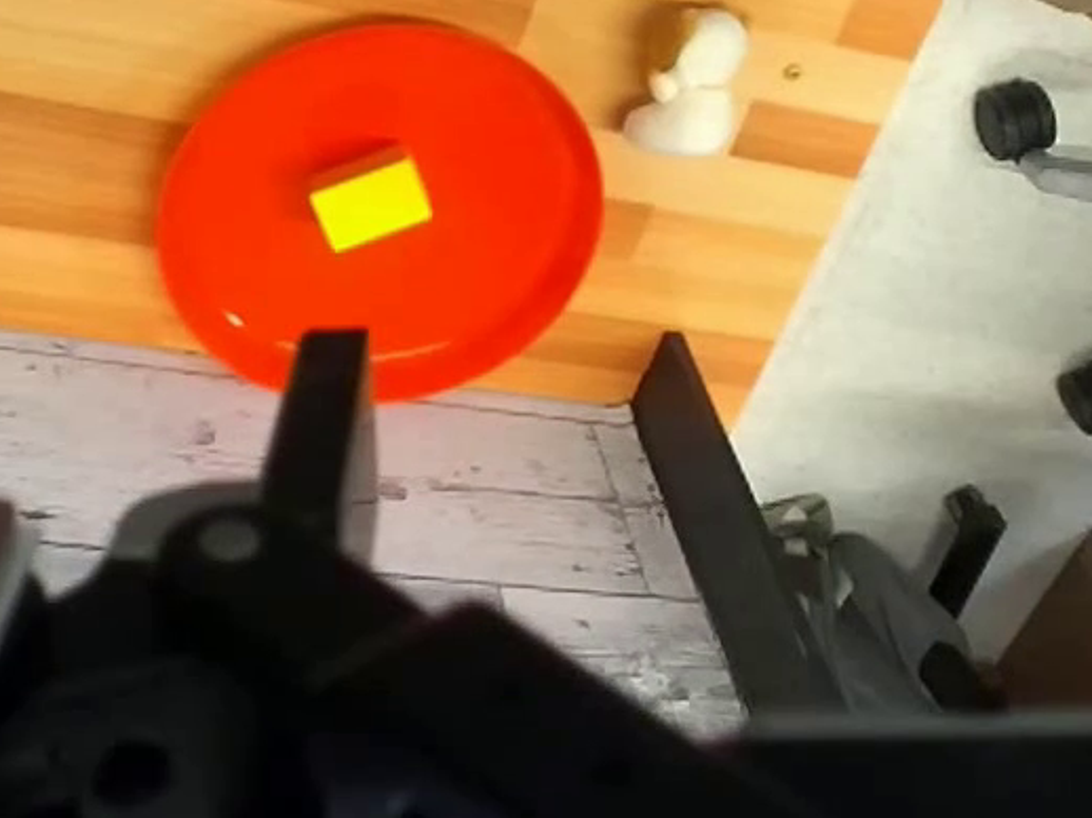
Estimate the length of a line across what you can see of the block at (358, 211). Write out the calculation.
Physical size ≈ 4.4 cm
Edge pixels: (321, 227), (421, 184)
Apparent size = √((421 - 321)² + (227 - 184)²) = 109 px
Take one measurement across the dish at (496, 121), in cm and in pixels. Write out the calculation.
Physical size ≈ 18.5 cm
Edge pixels: (156, 183), (600, 233)
Apparent size = √((600 - 156)² + (233 - 183)²) = 447 px
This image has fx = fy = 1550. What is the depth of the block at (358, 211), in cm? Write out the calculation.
Depth = focal length × physical size / apparent size = 1550 × 4.4 / 109 = 62.6 cm
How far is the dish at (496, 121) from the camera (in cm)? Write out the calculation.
Depth = focal length × physical size / apparent size = 1550 × 18.5 / 447 = 64.1 cm
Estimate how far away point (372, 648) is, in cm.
9.6
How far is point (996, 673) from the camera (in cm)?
183.0
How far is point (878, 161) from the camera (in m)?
1.386
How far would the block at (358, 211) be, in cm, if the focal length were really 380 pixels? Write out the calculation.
Depth = focal length × physical size / apparent size = 380 × 4.4 / 109 = 15.3 cm
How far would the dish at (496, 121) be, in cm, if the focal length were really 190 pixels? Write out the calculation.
Depth = focal length × physical size / apparent size = 190 × 18.5 / 447 = 7.9 cm
